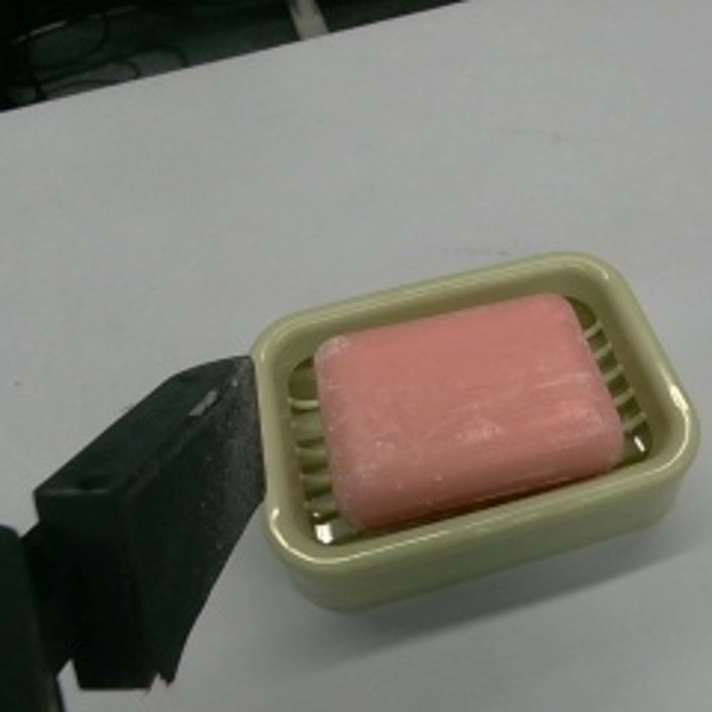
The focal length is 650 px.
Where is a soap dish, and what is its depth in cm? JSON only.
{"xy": [354, 571], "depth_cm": 16.4}
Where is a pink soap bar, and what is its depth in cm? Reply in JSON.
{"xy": [464, 399], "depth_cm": 17.1}
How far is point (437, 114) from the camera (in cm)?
30.6
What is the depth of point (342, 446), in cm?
16.7
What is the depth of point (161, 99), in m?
0.318
